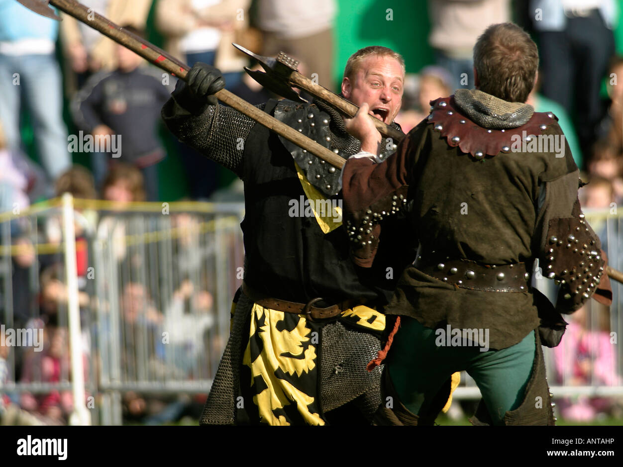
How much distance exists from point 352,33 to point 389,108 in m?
10.8

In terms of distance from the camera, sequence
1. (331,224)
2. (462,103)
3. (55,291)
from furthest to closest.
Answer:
(55,291), (331,224), (462,103)

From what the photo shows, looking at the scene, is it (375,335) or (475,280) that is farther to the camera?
(375,335)

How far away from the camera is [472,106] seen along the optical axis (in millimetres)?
6686

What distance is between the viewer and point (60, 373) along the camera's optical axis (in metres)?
13.8

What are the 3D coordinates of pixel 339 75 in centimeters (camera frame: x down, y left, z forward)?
(-146, -26, 1872)

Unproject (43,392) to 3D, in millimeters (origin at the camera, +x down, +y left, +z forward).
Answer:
(1081, 1825, 13809)

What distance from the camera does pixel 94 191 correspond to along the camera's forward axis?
16300 mm

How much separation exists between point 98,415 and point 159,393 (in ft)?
1.57

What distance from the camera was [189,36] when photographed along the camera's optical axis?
17.5m

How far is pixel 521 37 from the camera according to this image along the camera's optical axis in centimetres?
662

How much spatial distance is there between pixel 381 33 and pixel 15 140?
141 inches

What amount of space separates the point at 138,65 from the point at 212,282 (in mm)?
3817

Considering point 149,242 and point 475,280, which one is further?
point 149,242

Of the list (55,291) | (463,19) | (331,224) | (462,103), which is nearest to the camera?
(462,103)

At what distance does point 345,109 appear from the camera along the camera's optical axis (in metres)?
7.78

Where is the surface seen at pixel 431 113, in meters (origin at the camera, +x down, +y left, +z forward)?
(-0.41, -0.41, 6.84)

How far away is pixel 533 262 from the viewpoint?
6.99 m

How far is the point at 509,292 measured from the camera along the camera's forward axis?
6.80 meters

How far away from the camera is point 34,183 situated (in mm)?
17082

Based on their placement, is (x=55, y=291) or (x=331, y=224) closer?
(x=331, y=224)

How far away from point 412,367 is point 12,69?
449 inches

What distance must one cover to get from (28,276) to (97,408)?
3.39 ft
